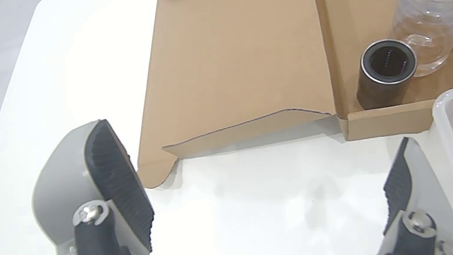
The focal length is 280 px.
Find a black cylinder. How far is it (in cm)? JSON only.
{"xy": [388, 63], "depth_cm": 28.4}
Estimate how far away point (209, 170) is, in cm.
35.5
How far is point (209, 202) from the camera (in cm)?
33.9
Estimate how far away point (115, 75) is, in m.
0.462
